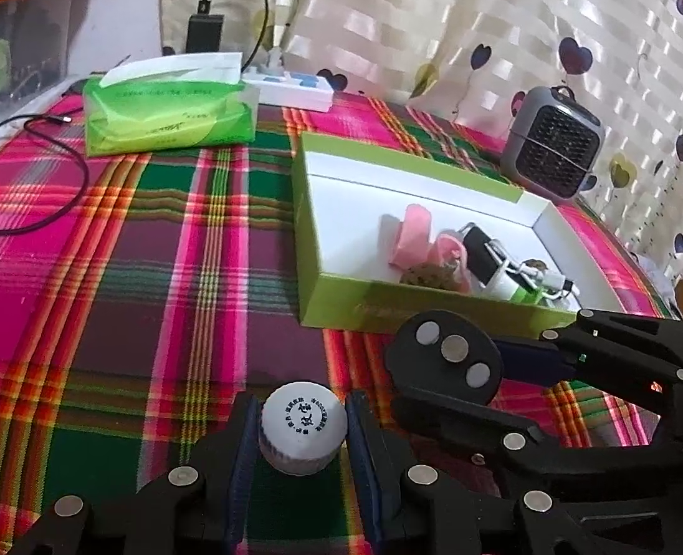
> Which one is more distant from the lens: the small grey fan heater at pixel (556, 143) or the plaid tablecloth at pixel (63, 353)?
That's the small grey fan heater.
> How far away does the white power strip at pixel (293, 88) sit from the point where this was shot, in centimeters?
Approximately 38.7 centimeters.
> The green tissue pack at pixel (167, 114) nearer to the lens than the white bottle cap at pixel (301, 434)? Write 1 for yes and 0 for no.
0
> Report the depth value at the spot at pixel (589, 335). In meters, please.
Approximately 0.135 meters.
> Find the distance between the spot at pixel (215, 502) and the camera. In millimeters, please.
Somewhere near 67 millimeters.
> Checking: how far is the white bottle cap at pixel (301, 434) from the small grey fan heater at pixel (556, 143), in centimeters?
Roughly 44.8 centimeters.
